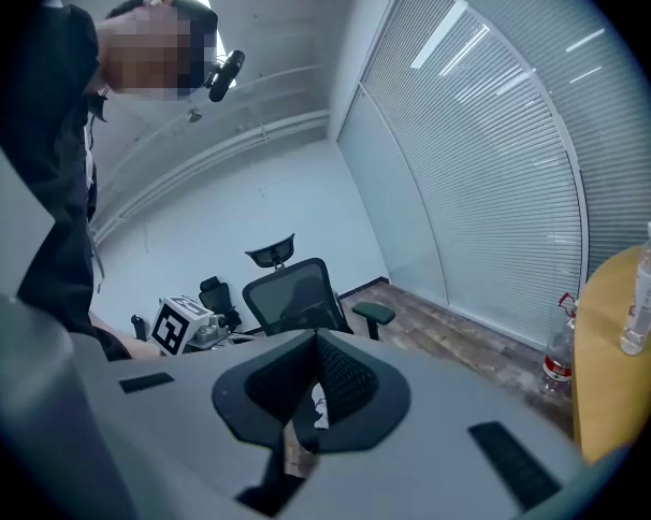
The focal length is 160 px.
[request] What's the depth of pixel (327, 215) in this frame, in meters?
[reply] 2.385 m
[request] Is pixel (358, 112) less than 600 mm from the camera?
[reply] no
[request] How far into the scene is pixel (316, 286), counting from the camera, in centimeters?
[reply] 98.6 cm
